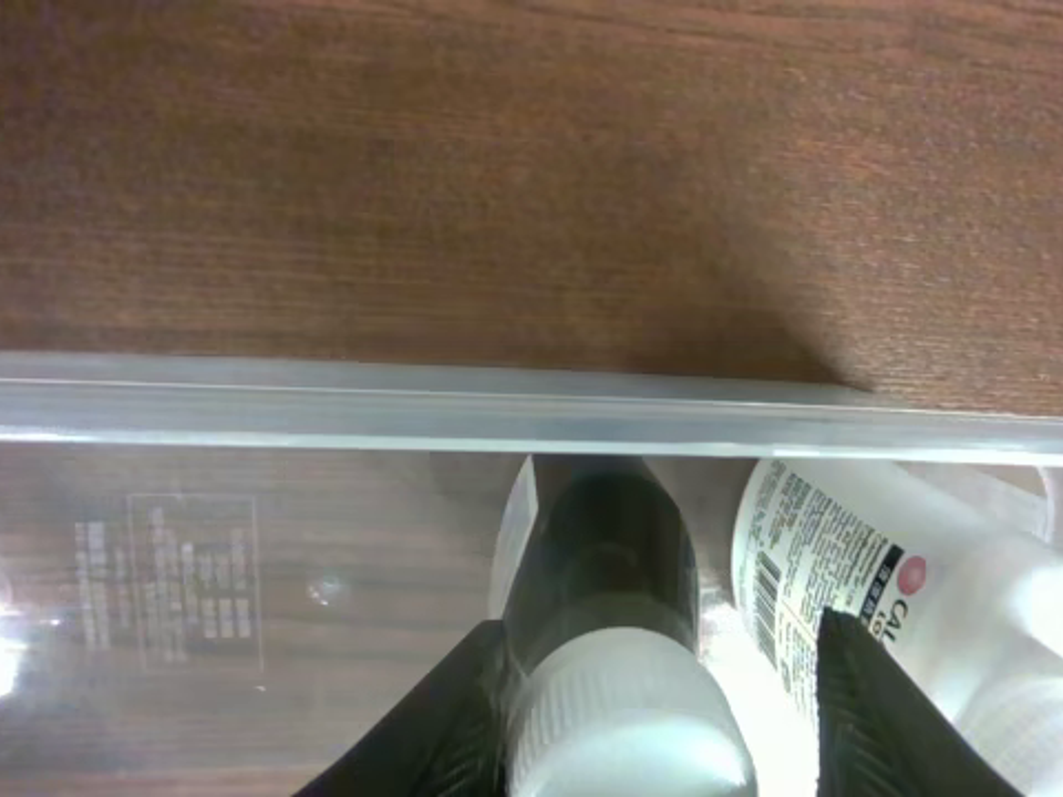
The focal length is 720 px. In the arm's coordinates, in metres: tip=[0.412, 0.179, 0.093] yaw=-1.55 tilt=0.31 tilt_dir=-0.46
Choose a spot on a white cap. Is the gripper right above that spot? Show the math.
White cap: at (625, 729)
Going straight down, the gripper lands at: (634, 659)
Error right in the picture ≈ -0.004 m
Error up in the picture ≈ 0.005 m (as if seen from straight overhead; perspective puts the point's pixel below the landing spot)
Picture right, in the arm's axes = (cos(yaw), sin(yaw)) = (cos(-1.55), sin(-1.55)) = (0.021, -1.000)
Picture up, in the arm's axes = (-sin(yaw), cos(yaw)) = (1.000, 0.021)
Move = error right × picture right + error up × picture up = -0.004 × (0.021, -1.000) + 0.005 × (1.000, 0.021) = (0.005, 0.004) m
Target = tip + move = (0.412, 0.179) + (0.005, 0.004) = (0.417, 0.183) m
Distance to move = √(0.005² + 0.004²) = 0.006 m
Lined up (within 0.02 m)? 0.006 < 0.02, so yes
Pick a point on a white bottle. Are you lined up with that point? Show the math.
White bottle: at (860, 543)
Going straight down, the gripper lands at: (634, 659)
Error right in the picture ≈ 0.048 m
Error up in the picture ≈ 0.001 m
Picture right, in the arm's axes = (cos(yaw), sin(yaw)) = (cos(-1.55), sin(-1.55)) = (0.021, -1.000)
Picture up, in the arm's axes = (-sin(yaw), cos(yaw)) = (1.000, 0.021)
Move = error right × picture right + error up × picture up = 0.048 × (0.021, -1.000) + 0.001 × (1.000, 0.021) = (0.002, -0.048) m
Target = tip + move = (0.412, 0.179) + (0.002, -0.048) = (0.414, 0.131) m
Distance to move = √(0.002² + (-0.048)²) = 0.048 m
Lined up (within 0.02 m)? 0.048 ≥ 0.02, so no
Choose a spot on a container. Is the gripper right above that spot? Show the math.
Container: at (215, 519)
Going straight down, the gripper lands at: (634, 659)
Error right in the picture ≈ -0.094 m
Error up in the picture ≈ -0.012 m (as if seen from straight overhead; perspective puts the point's pixel above the landing spot)
Picture right, in the arm's axes = (cos(yaw), sin(yaw)) = (cos(-1.55), sin(-1.55)) = (0.021, -1.000)
Picture up, in the arm's axes = (-sin(yaw), cos(yaw)) = (1.000, 0.021)
Move = error right × picture right + error up × picture up = -0.094 × (0.021, -1.000) + (-0.012) × (1.000, 0.021) = (-0.014, 0.094) m
Target = tip + move = (0.412, 0.179) + (-0.014, 0.094) = (0.398, 0.273) m
Distance to move = √((-0.014)² + 0.094²) = 0.095 m
Lined up (within 0.02 m)? 0.095 ≥ 0.02, so no
